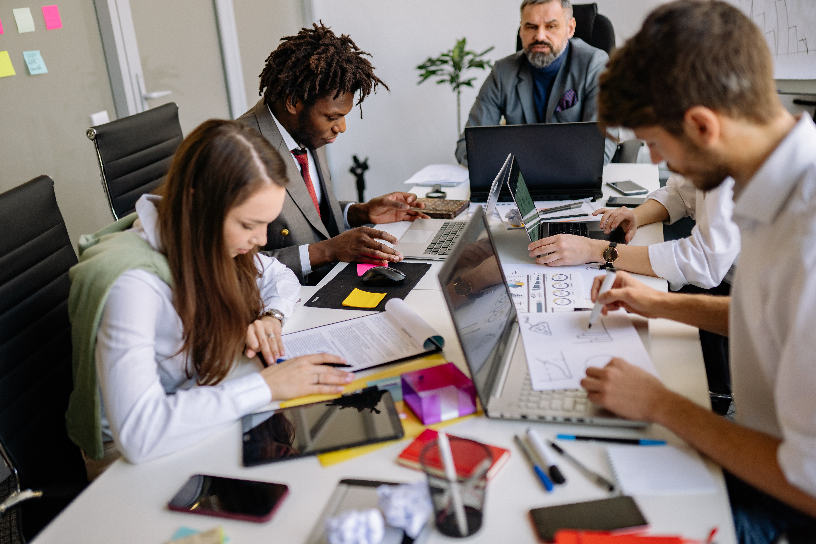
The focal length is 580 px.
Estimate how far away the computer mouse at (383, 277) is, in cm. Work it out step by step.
Edges: (361, 277), (405, 275)
Real span ≈ 11.4 cm
Span in pixels = sqrt((405 - 361)^2 + (277 - 275)^2) = 44 px
Distance from the camera = focal length * real span / span in pixels = 580 * 11.4 / 44 = 150.3 cm
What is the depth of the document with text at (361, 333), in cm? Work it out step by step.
Edges: (280, 358), (424, 321)
Real span ≈ 31.7 cm
Span in pixels = sqrt((424 - 280)^2 + (358 - 321)^2) = 149 px
Distance from the camera = focal length * real span / span in pixels = 580 * 31.7 / 149 = 123.4 cm
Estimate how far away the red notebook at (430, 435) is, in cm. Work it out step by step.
Edges: (409, 446), (499, 469)
Real span ≈ 14.1 cm
Span in pixels = sqrt((499 - 409)^2 + (469 - 446)^2) = 93 px
Distance from the camera = focal length * real span / span in pixels = 580 * 14.1 / 93 = 87.9 cm
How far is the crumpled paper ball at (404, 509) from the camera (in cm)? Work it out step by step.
Edges: (413, 483), (413, 538)
Real span ≈ 6.9 cm
Span in pixels = 538 - 483 = 55 px
Distance from the camera = focal length * real span / span in pixels = 580 * 6.9 / 55 = 72.8 cm
